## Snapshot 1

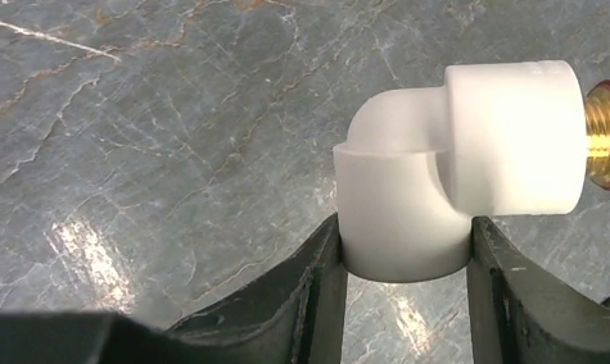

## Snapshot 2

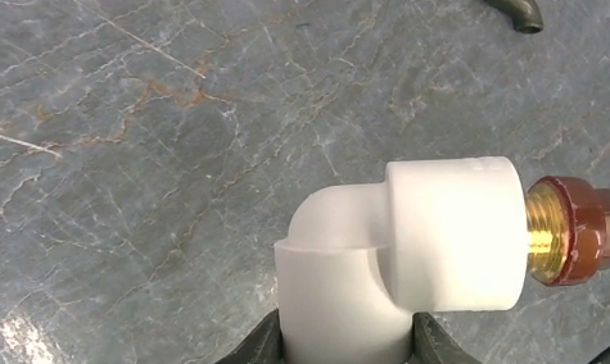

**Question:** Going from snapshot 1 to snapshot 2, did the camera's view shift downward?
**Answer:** no

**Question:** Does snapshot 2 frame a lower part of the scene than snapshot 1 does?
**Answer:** no

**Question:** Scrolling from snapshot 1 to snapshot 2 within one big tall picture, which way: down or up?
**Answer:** up

